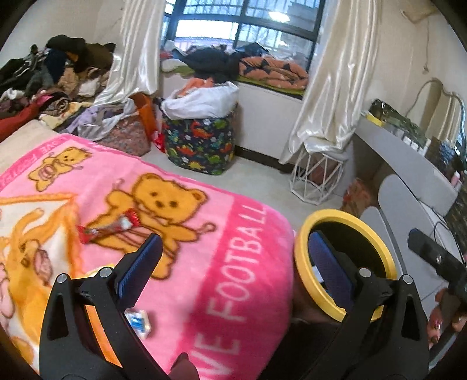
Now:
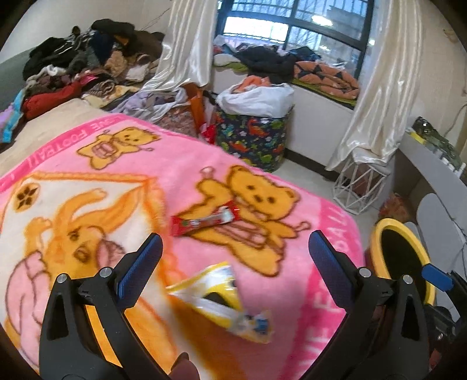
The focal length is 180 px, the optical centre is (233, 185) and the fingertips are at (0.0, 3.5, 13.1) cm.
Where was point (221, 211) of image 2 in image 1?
[120, 219]
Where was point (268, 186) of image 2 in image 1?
[175, 190]
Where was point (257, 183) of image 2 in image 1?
[162, 189]
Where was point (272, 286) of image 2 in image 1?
[159, 289]
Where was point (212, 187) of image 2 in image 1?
[117, 198]
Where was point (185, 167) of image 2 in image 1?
[101, 181]
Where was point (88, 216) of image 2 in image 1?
[31, 232]
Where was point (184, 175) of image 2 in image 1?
[98, 189]
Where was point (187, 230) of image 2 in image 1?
[90, 237]
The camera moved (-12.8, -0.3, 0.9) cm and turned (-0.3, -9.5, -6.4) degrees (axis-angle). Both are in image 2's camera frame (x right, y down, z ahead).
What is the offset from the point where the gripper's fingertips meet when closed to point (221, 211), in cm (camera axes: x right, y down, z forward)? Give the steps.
In image 1: (120, 219)
Lens distortion: too large to triangulate
Depth ≈ 27.0 cm
Right of the camera = (x - centre x) · depth / focal length = (221 - 233) · 27.0 / 180 = -1.8 cm
Down from the camera = (y - centre y) · depth / focal length = (211 - 185) · 27.0 / 180 = 3.9 cm
From the fingertips = (right, down, depth) - fingertips = (-1.8, 3.9, 27.0) - (0.0, 3.5, 13.1) = (-1.8, 0.4, 13.9) cm
Between the fingers? no
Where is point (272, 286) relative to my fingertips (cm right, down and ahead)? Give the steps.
In image 1: (159, 289)
Lens distortion: too large to triangulate
Depth ≈ 20.0 cm
Right of the camera ≈ 5.0 cm
Down from the camera ≈ 12.9 cm
From the fingertips = (right, down, depth) - fingertips = (5.0, 12.9, 20.0) - (0.0, 3.5, 13.1) = (5.0, 9.4, 6.9) cm
Between the fingers? no
